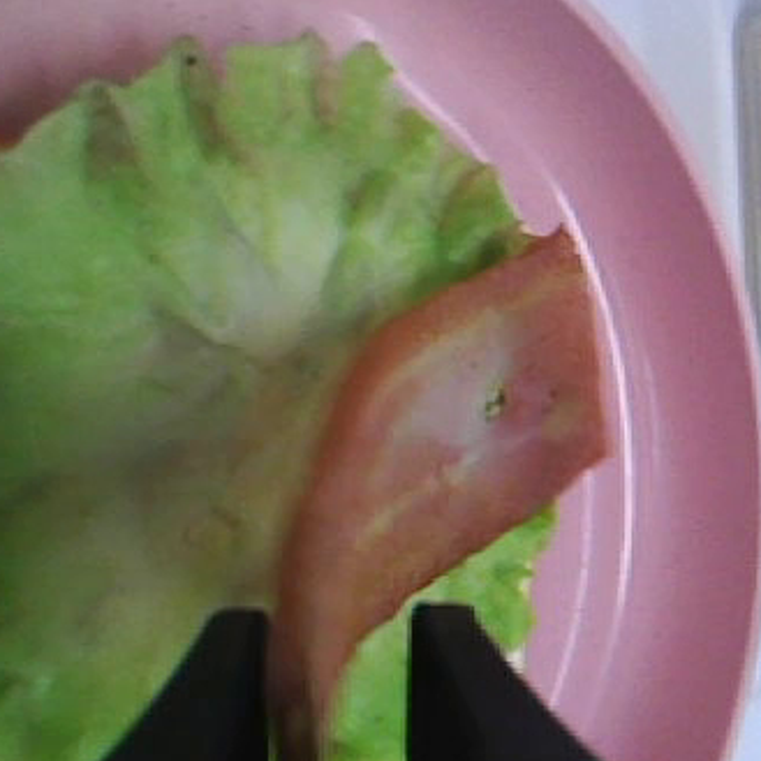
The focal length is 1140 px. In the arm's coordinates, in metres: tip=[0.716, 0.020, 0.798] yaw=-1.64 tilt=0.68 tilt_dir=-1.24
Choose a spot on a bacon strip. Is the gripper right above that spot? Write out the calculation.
Bacon strip: pixel (468, 415)
Where the gripper would land: (163, 603)
Gap right in the image ≈ 0.053 m
Gap up in the image ≈ 0.021 m
Image right, in the arm's axes = (cos(yaw), sin(yaw)) = (cos(-1.64), sin(-1.64)) = (-0.069, -0.998)
Image up, in the arm's axes = (-sin(yaw), cos(yaw)) = (0.998, -0.069)
Move = gap right × image right + gap up × image up = 0.053 × (-0.069, -0.998) + 0.021 × (0.998, -0.069) = (0.017, -0.054) m
New position = tip + move = (0.716, 0.020) + (0.017, -0.054) = (0.733, -0.034) m
Distance to move = √(0.017² + (-0.054)²) = 0.057 m
Lined up (within 0.02 m)? 0.057 ≥ 0.02, so no
